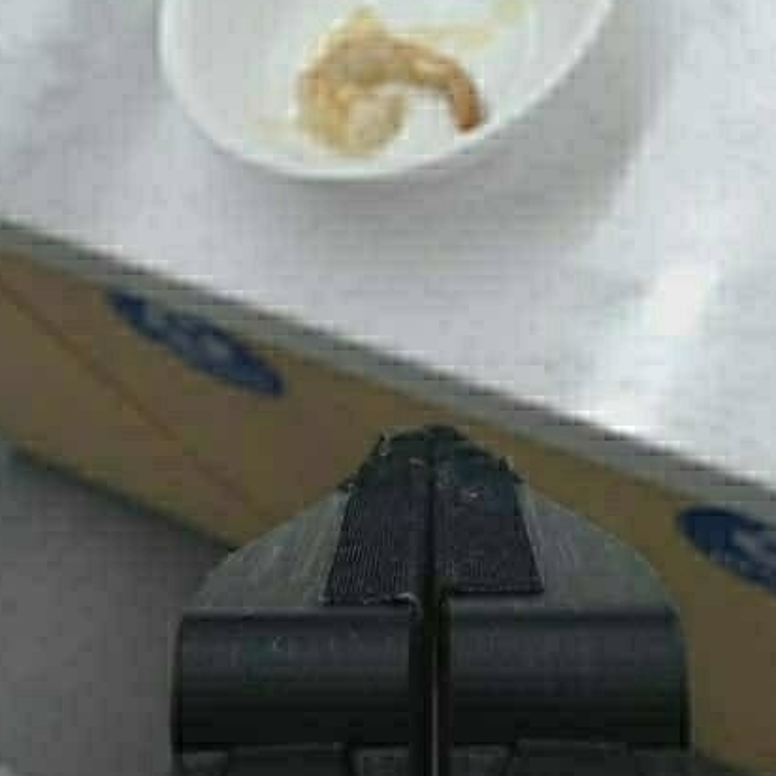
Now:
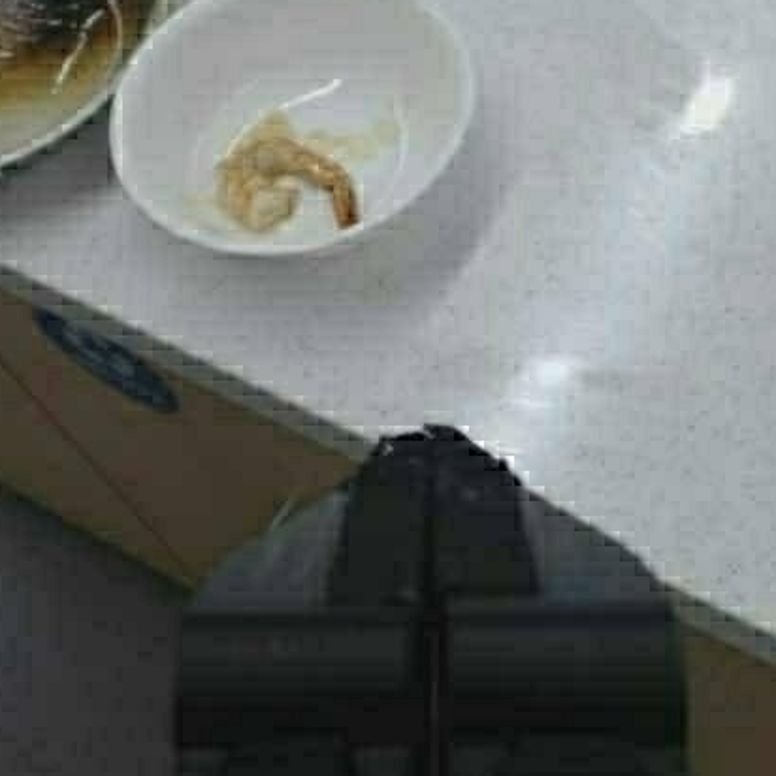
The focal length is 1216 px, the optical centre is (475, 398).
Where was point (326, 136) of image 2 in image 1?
[432, 27]
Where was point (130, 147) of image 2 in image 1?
[188, 61]
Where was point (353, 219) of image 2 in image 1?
[476, 119]
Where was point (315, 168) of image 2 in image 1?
[422, 64]
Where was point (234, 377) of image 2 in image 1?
[347, 341]
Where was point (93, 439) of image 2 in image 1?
[197, 437]
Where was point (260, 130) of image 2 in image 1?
[349, 27]
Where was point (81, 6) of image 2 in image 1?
out of view
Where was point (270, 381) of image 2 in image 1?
[393, 341]
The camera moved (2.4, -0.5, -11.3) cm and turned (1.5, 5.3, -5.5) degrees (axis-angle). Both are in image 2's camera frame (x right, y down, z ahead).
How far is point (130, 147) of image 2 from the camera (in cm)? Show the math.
Same point in image 1: (188, 61)
Lens distortion: small
Corrected for the turn = (188, 61) rotated by (-1.5, -5.3, 5.5) degrees = (102, 55)
Parallax in y = 55 - 147 = -92 px
Pixels from centre = 55 - 398 = -343 px
Depth = (focal length * move down - pixels from centre * move ahead) / parallax = (1216 * (-0.5) - (-343) * (-11.3)) / (-92) = (-608 - 3875.9) / (-92) = -4483.9 / (-92) = 48.7 cm
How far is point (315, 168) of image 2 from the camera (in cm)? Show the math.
Same point in image 1: (422, 64)
Lens distortion: small
Corrected for the turn = (422, 64) rotated by (-1.5, -5.3, 5.5) degrees = (340, 87)
Parallax in y = 87 - 168 = -81 px
Pixels from centre = 87 - 398 = -311 px
Depth = (focal length * move down - pixels from centre * move ahead) / parallax = (1216 * (-0.5) - (-311) * (-11.3)) / (-81) = (-608 - 3514.3) / (-81) = -4122.3 / (-81) = 50.9 cm
